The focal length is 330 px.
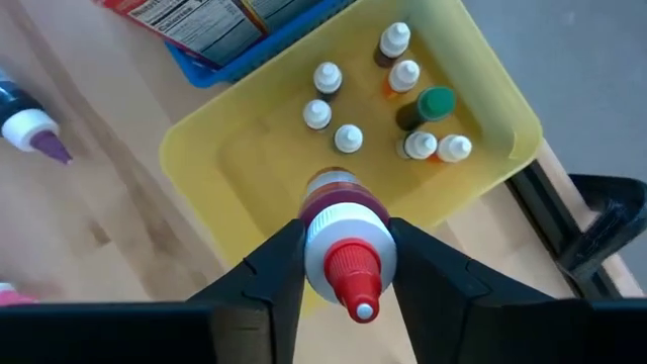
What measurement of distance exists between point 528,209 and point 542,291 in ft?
0.22

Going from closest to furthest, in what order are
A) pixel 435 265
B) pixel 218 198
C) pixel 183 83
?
1. pixel 435 265
2. pixel 218 198
3. pixel 183 83

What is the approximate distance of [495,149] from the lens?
0.692 feet

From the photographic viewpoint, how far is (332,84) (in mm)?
205

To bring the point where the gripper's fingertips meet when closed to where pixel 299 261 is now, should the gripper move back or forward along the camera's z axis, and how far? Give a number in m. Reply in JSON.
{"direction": "back", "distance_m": 0.025}

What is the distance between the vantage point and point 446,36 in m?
0.20

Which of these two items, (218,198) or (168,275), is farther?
(168,275)

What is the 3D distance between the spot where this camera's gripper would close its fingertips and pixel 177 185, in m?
0.11

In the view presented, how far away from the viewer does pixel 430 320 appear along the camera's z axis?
0.07 metres

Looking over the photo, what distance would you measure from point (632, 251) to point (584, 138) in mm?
406

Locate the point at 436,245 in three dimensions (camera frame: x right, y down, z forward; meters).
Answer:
(0.029, 0.016, 0.083)

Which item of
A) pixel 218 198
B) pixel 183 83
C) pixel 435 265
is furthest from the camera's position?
pixel 183 83

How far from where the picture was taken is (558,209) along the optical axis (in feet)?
0.75

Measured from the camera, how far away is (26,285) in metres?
0.25

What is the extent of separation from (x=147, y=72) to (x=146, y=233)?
12.0 centimetres

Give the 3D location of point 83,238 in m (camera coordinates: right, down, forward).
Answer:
(-0.179, 0.043, 0.246)

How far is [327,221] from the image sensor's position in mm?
92

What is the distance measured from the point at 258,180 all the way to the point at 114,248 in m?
0.12

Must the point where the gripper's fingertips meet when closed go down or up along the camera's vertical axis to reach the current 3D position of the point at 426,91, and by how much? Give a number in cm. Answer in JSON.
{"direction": "up", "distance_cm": 6.9}

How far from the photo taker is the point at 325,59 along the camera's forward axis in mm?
214

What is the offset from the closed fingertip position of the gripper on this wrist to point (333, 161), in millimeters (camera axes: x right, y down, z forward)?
(-1, -34, 137)

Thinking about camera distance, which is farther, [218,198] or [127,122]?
[127,122]

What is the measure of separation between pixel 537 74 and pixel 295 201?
1.18 metres

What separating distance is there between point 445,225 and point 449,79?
0.11 m

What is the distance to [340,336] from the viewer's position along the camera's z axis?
25.1cm

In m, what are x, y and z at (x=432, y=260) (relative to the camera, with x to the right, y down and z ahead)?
(0.025, 0.018, 0.074)
